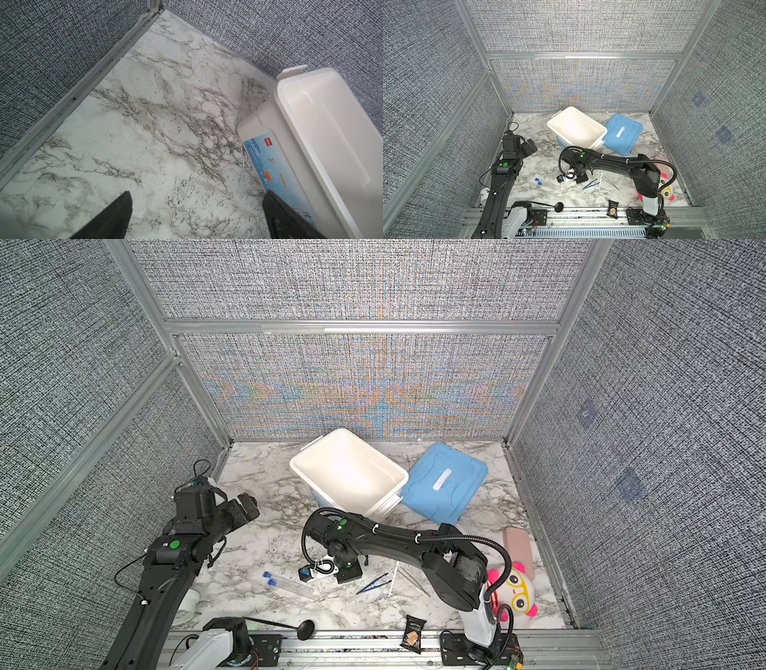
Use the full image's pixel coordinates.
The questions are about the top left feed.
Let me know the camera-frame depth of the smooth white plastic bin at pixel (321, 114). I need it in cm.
35.7 cm
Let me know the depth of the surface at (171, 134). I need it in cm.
32.1 cm
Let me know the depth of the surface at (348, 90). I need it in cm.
30.7 cm
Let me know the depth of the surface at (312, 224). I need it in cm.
25.0 cm
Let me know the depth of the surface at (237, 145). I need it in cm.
37.0 cm
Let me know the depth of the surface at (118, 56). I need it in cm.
35.1 cm
